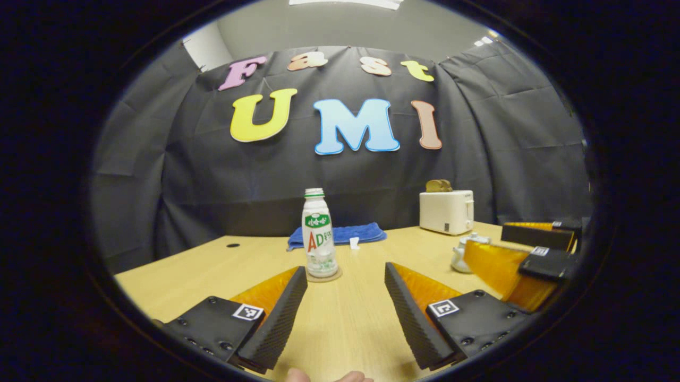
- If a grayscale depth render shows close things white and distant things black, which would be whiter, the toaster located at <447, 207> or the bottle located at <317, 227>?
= the bottle
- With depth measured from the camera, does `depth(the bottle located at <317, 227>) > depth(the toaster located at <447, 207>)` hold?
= no
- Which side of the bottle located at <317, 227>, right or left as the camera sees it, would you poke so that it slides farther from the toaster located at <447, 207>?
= right
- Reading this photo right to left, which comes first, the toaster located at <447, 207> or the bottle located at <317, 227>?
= the toaster
